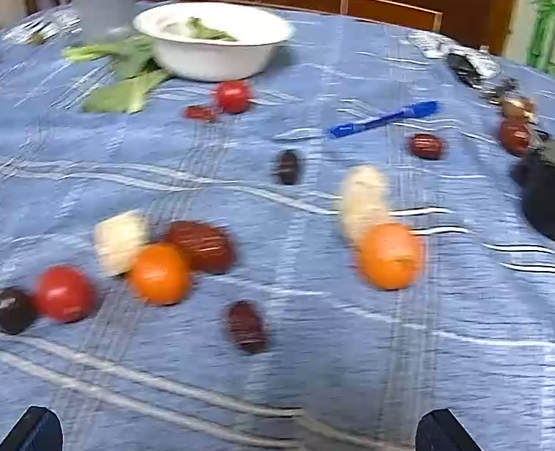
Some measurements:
1. Does the tomato at column 63, row 293 fall at a range of less than 20 in from the camera?
yes
2. distance camera the orange at column 160, row 273
Round it. Use a full sentence.
Measured from the camera, the orange at column 160, row 273 is 8 in away.
3. Looking at this photo, would you say the spot at pixel column 202, row 434 is nearer to the camera than the spot at pixel column 337, row 207?
yes
4. Any idea how far the spot at pixel column 379, row 281 is from the orange at column 160, row 273? Round it. Use a full sentence.
A straight line from the spot at pixel column 379, row 281 to the orange at column 160, row 273 would be 5 in long.
5. Give me the depth of the spot at pixel column 150, row 77. Round it. Use a full sentence.
The camera sees the spot at pixel column 150, row 77 at a depth of 16 in.
6. Which is the more distant of the spot at pixel column 53, row 245 and the spot at pixel column 50, row 322? Use a full sentence.
Of the two, the spot at pixel column 53, row 245 and the spot at pixel column 50, row 322, the farther is the spot at pixel column 53, row 245.
7. Is the camera more than 5 in away from the spot at pixel column 384, row 282?
yes
